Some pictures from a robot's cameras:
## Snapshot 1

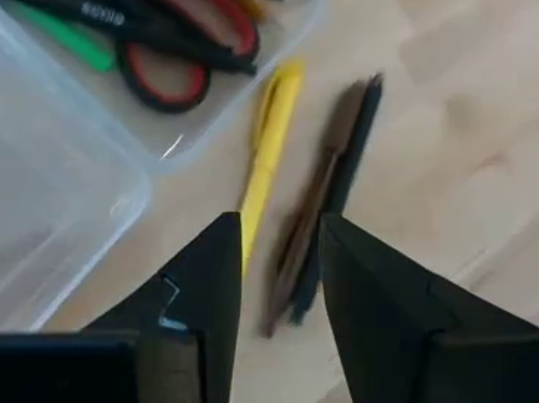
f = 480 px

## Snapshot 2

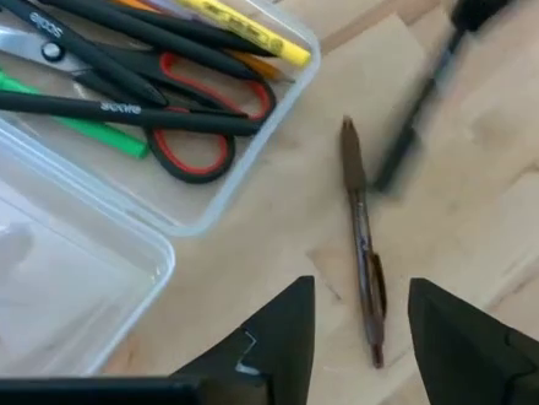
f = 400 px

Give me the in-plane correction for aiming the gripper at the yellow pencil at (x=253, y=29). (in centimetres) Left: 4.9 centimetres; up: 8.1 centimetres
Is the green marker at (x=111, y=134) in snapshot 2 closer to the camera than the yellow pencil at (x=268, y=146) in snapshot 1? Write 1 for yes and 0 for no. 1
